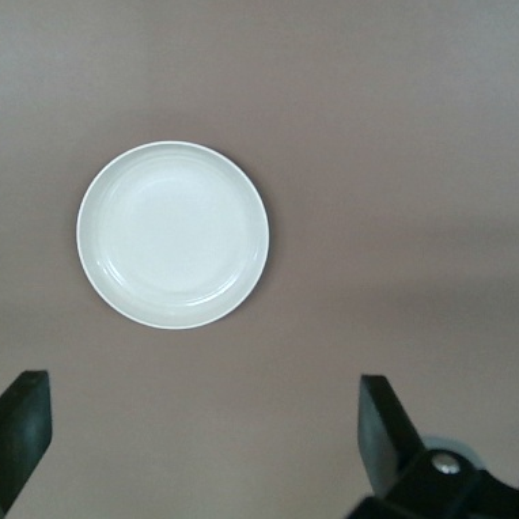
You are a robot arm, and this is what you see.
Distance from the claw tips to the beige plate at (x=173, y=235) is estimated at 40 cm.
